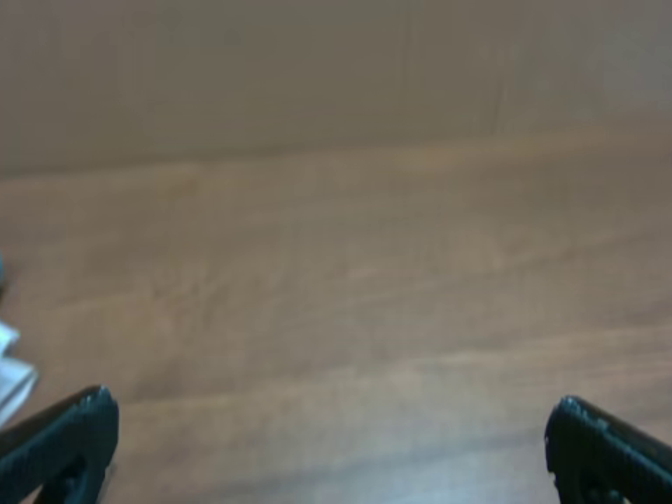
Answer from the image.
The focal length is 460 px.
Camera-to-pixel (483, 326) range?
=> 15.3 inches
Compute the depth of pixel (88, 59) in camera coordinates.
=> 20.5 inches
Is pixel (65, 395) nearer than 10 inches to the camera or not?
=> no
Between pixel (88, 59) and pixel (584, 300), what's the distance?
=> 23.1 inches
